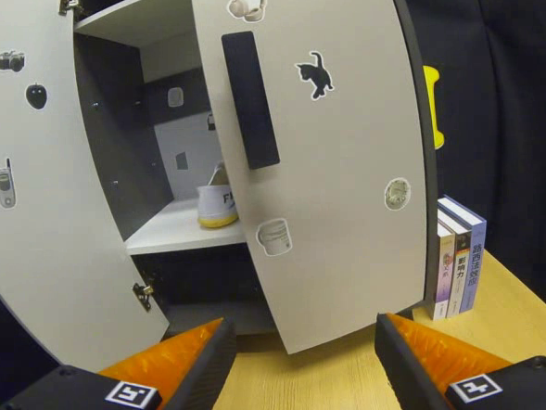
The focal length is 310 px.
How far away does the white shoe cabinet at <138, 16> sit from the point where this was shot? Roughly 38.3 centimetres.
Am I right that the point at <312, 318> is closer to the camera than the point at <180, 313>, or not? Yes.
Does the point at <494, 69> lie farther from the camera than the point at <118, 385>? Yes.
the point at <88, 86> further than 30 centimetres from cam Yes.
